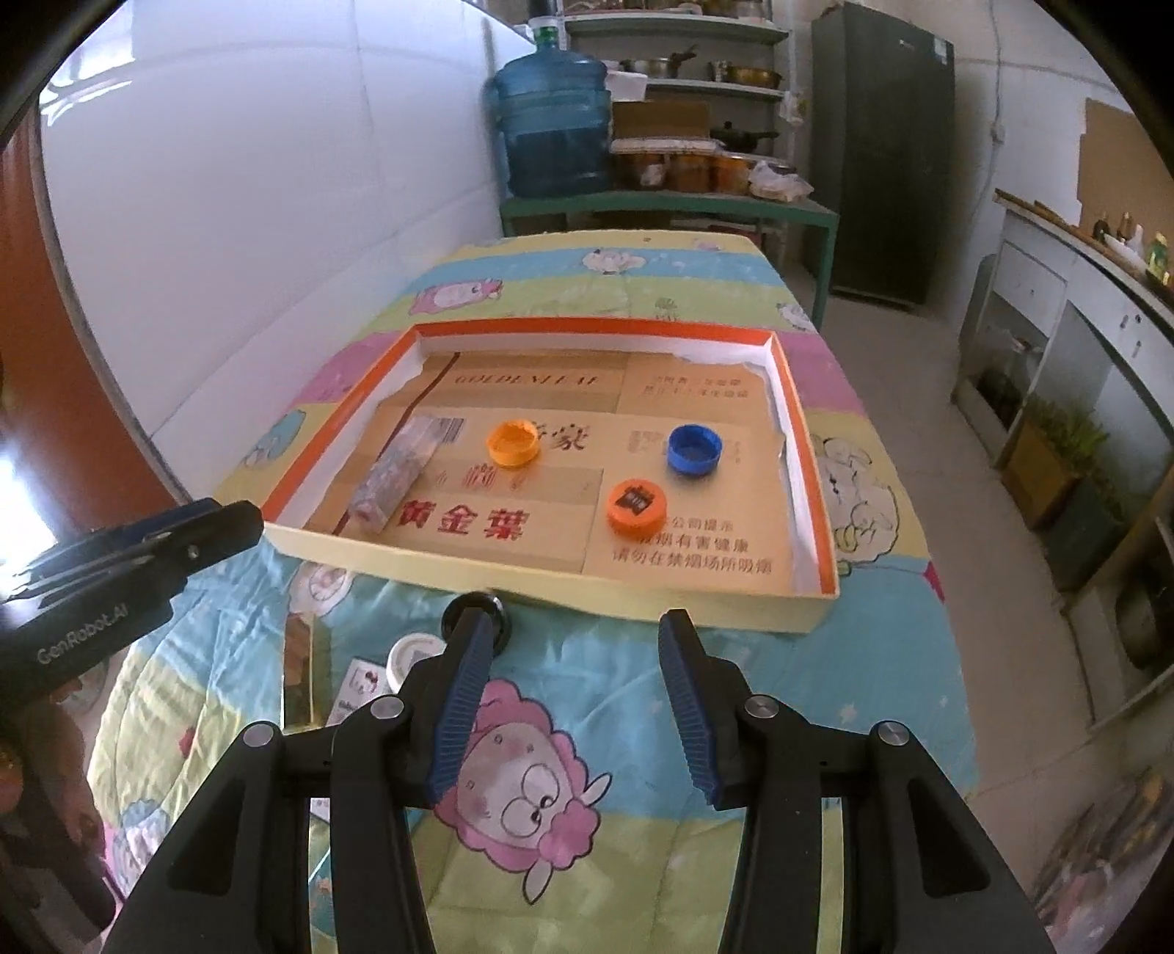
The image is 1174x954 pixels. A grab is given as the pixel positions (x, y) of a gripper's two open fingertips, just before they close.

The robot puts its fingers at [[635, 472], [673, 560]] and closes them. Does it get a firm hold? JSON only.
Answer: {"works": true}

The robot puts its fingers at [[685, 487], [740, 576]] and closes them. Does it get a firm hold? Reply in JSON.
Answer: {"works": false, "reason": "misses"}

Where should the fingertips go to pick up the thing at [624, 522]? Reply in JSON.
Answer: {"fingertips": [[586, 515], [689, 518]]}

